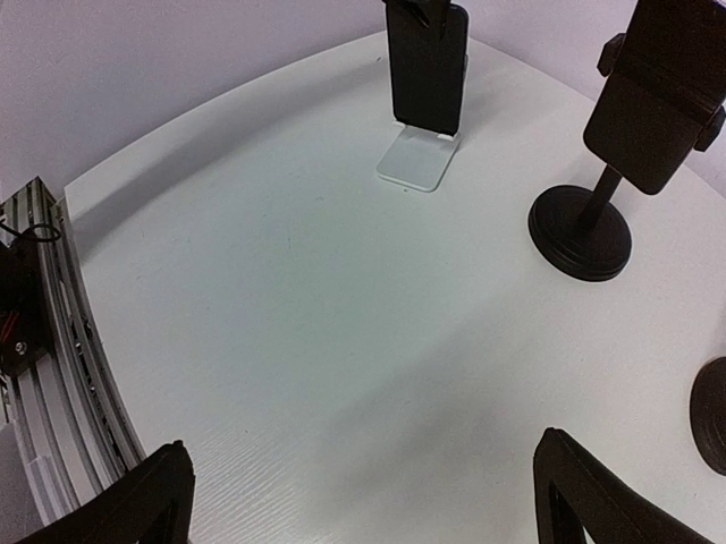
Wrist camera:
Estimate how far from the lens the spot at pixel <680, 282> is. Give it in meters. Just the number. 0.305
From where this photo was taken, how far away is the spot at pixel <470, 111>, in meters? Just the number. 0.462
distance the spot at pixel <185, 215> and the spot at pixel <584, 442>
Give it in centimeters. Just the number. 42.7
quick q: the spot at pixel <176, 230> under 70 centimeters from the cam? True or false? True.
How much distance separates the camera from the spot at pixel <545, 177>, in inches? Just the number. 15.3
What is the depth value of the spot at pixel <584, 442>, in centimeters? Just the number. 23.9
